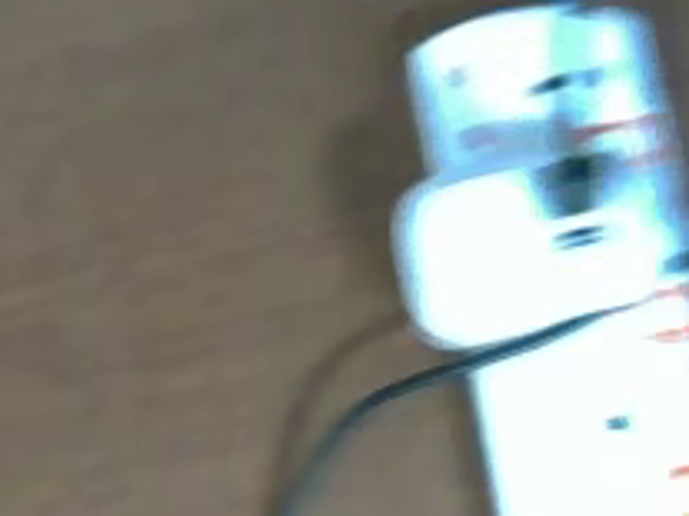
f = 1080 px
[request] Tell me how far it is between the spot at [674, 297] and the spot at [14, 224]. Give it in millimetres. A rough figure will do. Format: JSON
[reply] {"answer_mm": 226}
[request] How far does the spot at [281, 497] lie from the point of view of this shot? Give it in millimetres. A rough figure will do. Format: JSON
[reply] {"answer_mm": 374}
[request] Determine whether the spot at [507, 481] is positioned at a distance of less than 200 millimeters from the camera. Format: JSON
[reply] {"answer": false}
[request] is the spot at [674, 297] closer than 200 millimeters to the camera
Format: JSON
[reply] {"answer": false}
[request] From the spot at [281, 497], how far is the spot at [141, 391]? Give it in millimetres. A rough figure will do. Format: JSON
[reply] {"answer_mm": 63}
[request] how far is it the spot at [567, 437] to the spot at [11, 221]
Give it in millimetres. A rough figure will do. Format: JSON
[reply] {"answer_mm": 210}
[request] Report the depth value at the spot at [567, 437]. Give it in millimetres. A rough figure will do. Format: JSON
[reply] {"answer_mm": 351}
[request] what is distance of the spot at [11, 221] to the camera
Give it in millimetres. A rough figure will do. Format: JSON
[reply] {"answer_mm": 403}
